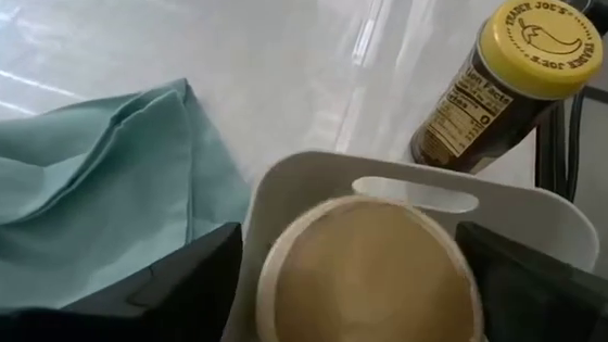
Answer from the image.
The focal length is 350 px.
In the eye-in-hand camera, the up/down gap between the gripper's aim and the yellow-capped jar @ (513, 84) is 4.3 cm up.
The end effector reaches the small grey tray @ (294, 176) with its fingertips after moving 2.1 cm to the left, 0.5 cm up and 4.5 cm forward.
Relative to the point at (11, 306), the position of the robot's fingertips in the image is higher.
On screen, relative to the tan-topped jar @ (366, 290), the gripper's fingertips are higher.
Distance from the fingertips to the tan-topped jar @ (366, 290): 2.3 cm.
